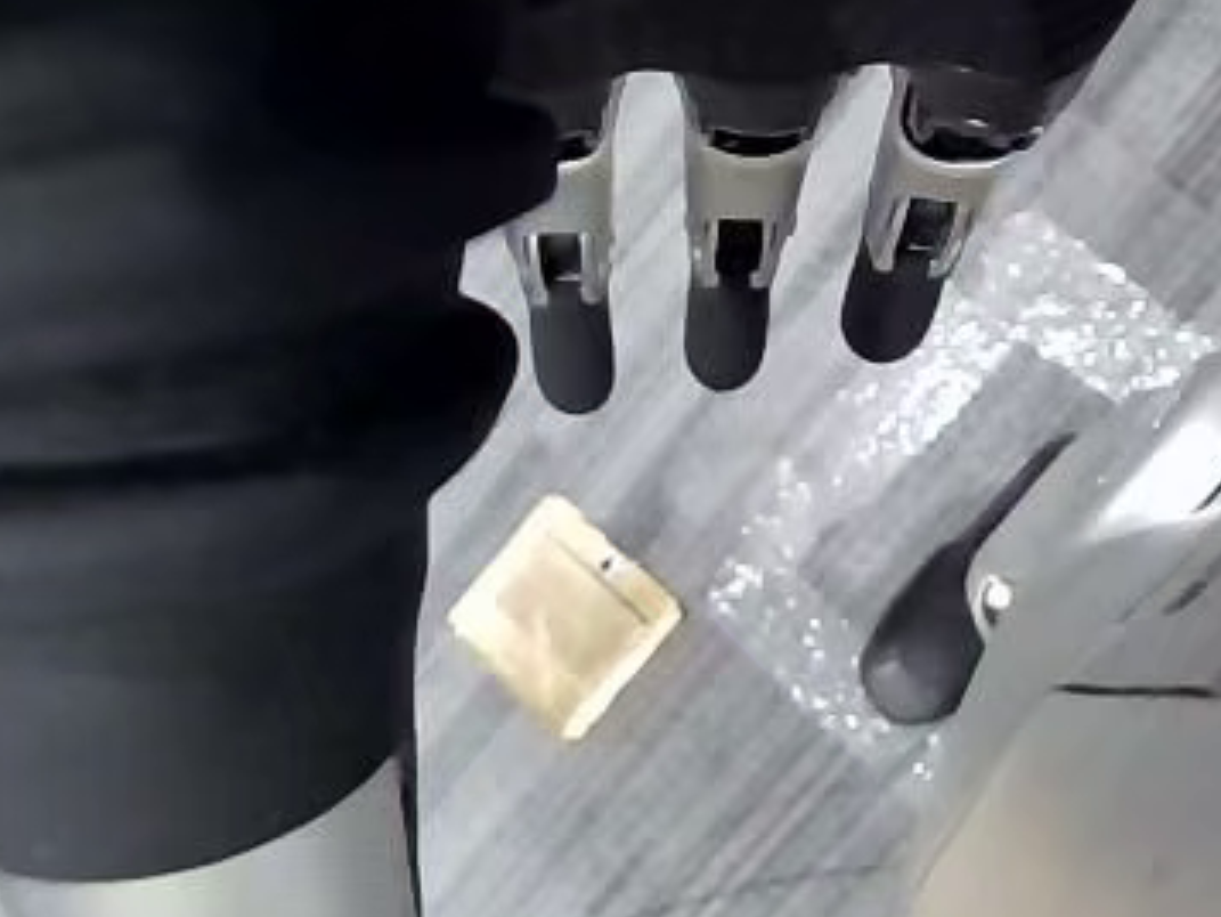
the brass floor plate_width: 0.118 m
measured depth of the brass floor plate: 0.654 m
